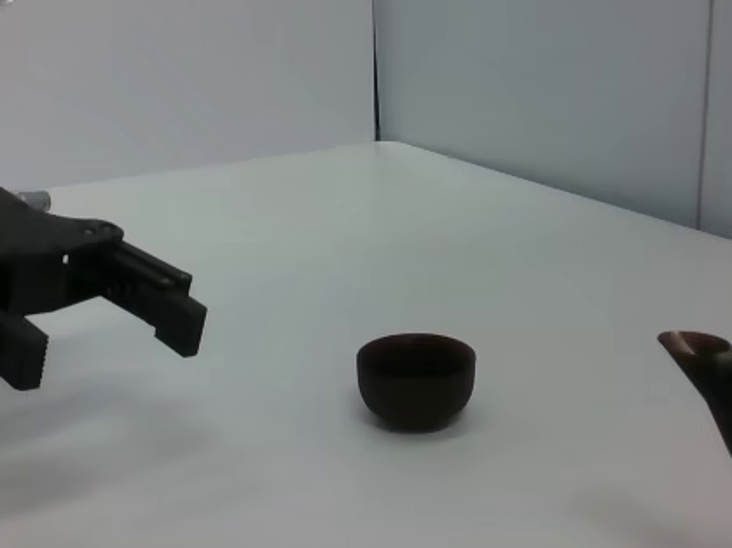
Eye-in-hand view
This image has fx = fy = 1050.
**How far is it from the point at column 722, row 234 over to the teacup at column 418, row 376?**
329 millimetres

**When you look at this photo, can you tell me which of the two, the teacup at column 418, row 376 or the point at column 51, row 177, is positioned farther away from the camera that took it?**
The point at column 51, row 177

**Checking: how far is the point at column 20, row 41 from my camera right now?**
823 millimetres

